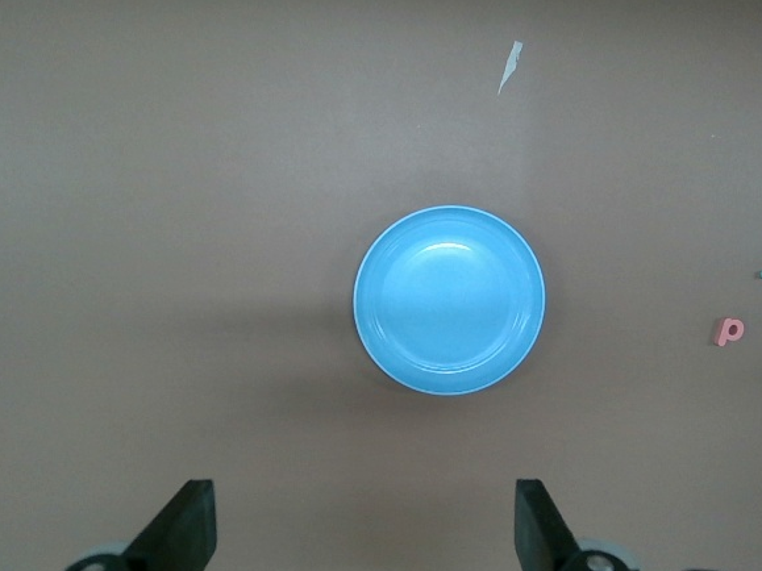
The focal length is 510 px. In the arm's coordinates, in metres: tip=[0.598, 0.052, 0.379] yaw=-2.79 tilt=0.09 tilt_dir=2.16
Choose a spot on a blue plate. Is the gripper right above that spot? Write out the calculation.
Blue plate: at (449, 288)
Going straight down, the gripper lands at: (380, 294)
Error right in the picture ~ 0.073 m
Error up in the picture ~ 0.003 m
Picture right, in the arm's axes = (cos(yaw), sin(yaw)) = (cos(-2.79), sin(-2.79)) = (-0.939, -0.344)
Picture up, in the arm's axes = (-sin(yaw), cos(yaw)) = (0.344, -0.939)
Move = error right * picture right + error up * picture up = 0.073 * (-0.939, -0.344) + 0.003 * (0.344, -0.939) = (-0.068, -0.028) m
New position = tip + move = (0.598, 0.052) + (-0.068, -0.028) = (0.530, 0.024) m
Distance to move = sqrt((-0.068)**2 + (-0.028)**2) = 0.074 m
Lined up (within 0.02 m)? 0.074 >= 0.02, so no
